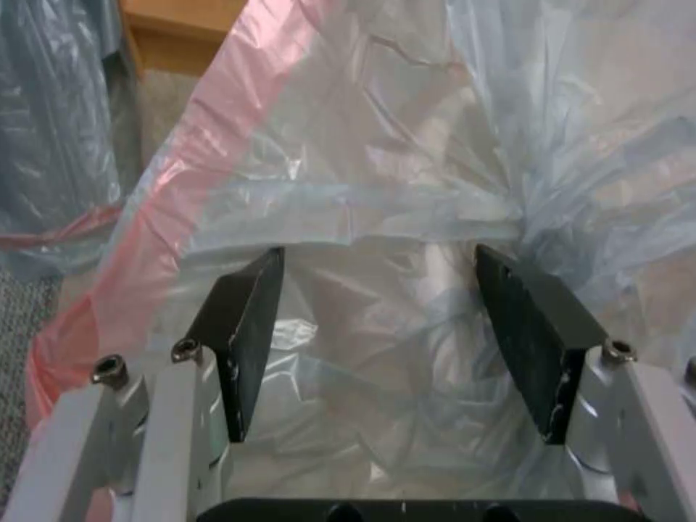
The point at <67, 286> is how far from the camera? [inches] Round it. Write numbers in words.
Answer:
thirteen inches
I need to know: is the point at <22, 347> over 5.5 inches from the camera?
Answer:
yes
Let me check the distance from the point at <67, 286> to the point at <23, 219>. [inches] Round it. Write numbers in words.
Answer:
two inches
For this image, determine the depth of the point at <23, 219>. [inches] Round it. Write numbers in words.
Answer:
twelve inches
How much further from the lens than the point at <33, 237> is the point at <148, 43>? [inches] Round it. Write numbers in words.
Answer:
four inches
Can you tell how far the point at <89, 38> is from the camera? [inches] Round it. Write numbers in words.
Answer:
thirteen inches
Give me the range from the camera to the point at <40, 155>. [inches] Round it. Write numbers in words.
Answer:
eleven inches
